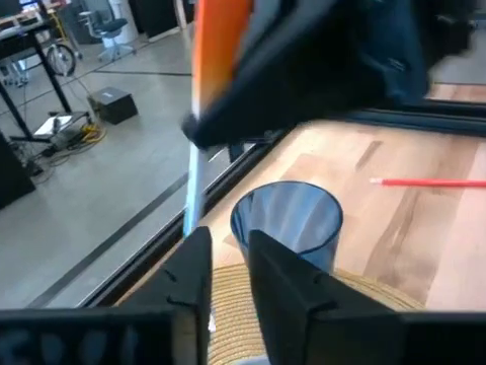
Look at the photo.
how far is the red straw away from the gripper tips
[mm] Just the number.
421
